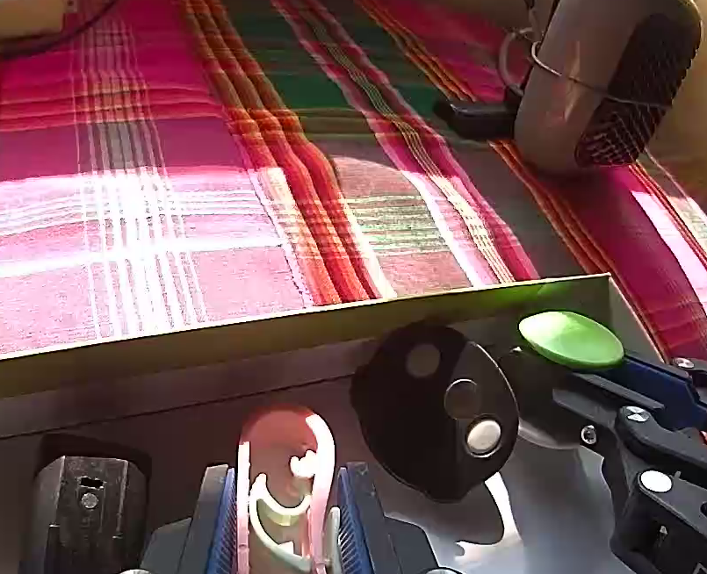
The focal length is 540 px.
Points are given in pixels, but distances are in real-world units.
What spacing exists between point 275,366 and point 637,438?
0.089m

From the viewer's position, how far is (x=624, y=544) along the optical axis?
0.294ft

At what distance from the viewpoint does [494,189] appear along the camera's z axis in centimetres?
25.8

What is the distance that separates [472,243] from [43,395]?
0.172 metres

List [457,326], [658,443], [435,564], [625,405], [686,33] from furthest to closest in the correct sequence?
1. [686,33]
2. [457,326]
3. [625,405]
4. [658,443]
5. [435,564]

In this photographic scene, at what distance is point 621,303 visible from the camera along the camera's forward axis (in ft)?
0.575

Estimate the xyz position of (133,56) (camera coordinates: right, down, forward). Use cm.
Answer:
(-10.5, -11.8, 23.8)

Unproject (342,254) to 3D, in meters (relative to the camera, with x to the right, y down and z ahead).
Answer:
(-0.004, -0.012, 0.192)

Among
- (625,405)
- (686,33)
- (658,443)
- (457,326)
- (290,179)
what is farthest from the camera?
(686,33)

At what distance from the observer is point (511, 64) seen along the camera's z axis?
1.285 feet

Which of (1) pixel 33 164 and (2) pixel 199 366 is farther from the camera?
(1) pixel 33 164

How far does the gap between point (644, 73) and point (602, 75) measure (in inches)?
1.28

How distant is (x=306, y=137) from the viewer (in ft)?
0.758

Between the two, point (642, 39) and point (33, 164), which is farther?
point (642, 39)

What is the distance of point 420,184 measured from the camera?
23.4 cm

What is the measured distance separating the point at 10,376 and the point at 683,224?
0.404m

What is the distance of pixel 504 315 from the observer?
6.35 inches

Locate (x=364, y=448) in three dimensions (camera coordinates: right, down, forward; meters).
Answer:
(0.004, 0.044, 0.143)

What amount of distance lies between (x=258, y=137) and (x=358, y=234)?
0.207ft

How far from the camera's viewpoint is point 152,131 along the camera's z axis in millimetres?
203

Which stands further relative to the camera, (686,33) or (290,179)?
(686,33)

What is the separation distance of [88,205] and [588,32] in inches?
9.11

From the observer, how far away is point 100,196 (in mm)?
171
